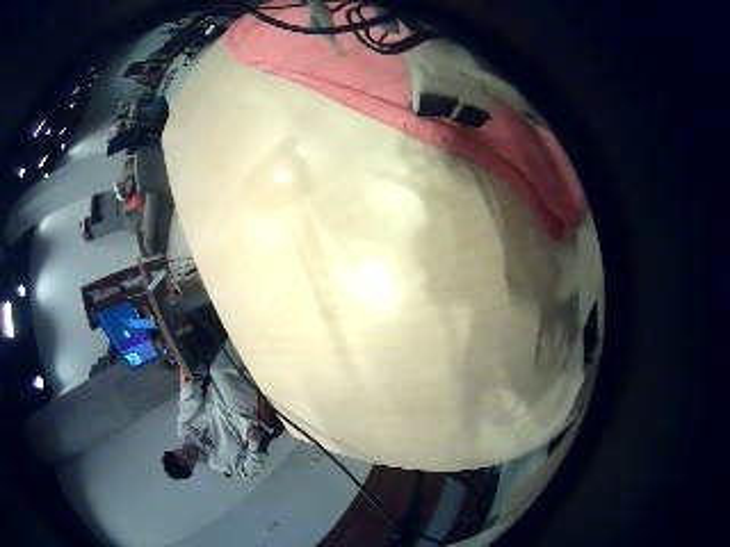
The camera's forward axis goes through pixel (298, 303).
How far is pixel [233, 208] away from pixel [183, 363]? Answer in millimeters. Answer: about 902 mm
Is pixel [407, 197] out past 42 mm from the camera? (yes/no) Answer: yes
Which is farther away in this picture, pixel [183, 363] or pixel [359, 290]? Answer: pixel [183, 363]
Say which is more distant from the camera: pixel [188, 336] or pixel [411, 295]. Answer: pixel [188, 336]
Pixel [222, 270] is how far from the camera? Answer in millimeters. Answer: about 208 mm
